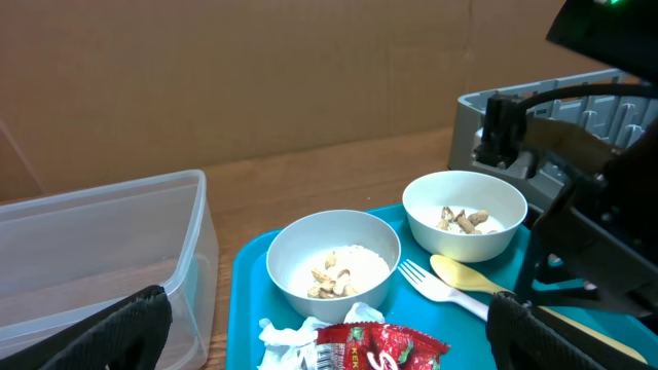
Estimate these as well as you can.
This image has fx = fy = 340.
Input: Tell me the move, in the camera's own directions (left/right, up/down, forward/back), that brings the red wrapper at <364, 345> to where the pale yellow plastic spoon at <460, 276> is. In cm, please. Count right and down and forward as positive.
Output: [10.0, -0.9, 11.5]
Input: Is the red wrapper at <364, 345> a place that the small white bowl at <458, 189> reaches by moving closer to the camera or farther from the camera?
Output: closer
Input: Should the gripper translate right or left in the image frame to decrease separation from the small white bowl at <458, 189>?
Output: right
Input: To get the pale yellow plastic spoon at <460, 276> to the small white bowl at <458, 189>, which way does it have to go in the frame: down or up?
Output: up
